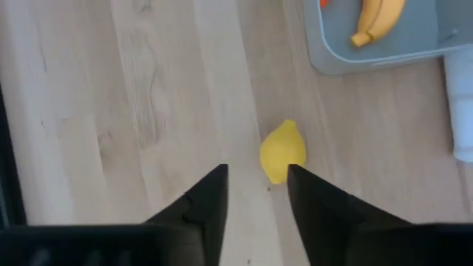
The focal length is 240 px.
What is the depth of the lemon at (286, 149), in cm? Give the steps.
True size ≈ 4.8 cm
Endpoints: (263, 169), (302, 137)
Size in pixels = sqrt((302 - 263)^2 + (169 - 137)^2) = 50 px
Depth = focal length * true size / size in pixels = 240 * 4.8 / 50 = 23.0 cm
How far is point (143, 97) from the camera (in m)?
0.268
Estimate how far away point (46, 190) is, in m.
0.286
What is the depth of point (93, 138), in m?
0.277
